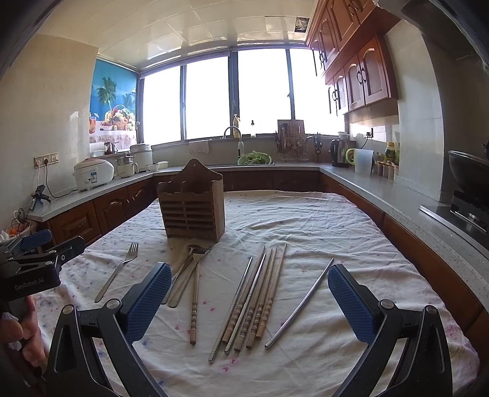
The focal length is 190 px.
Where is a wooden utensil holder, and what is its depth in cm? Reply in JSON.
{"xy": [193, 204], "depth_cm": 40.2}
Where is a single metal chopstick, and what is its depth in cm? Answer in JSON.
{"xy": [302, 303], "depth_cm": 23.0}
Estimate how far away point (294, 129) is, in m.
1.629
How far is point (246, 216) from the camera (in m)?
0.564
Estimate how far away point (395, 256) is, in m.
0.290
